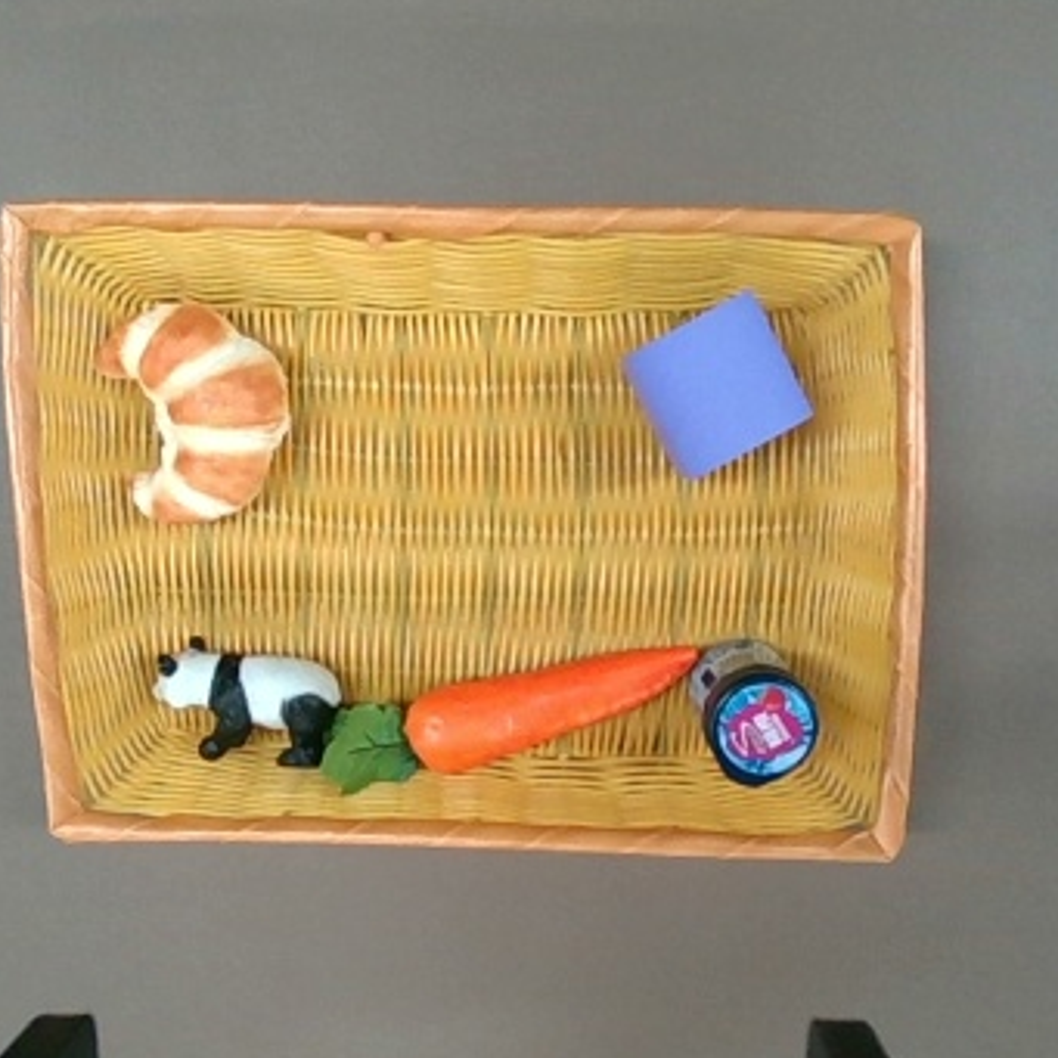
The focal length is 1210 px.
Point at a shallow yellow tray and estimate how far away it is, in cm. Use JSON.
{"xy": [473, 513], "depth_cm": 58.5}
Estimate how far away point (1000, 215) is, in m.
0.559
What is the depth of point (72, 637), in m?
0.563
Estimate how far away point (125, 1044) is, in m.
0.641
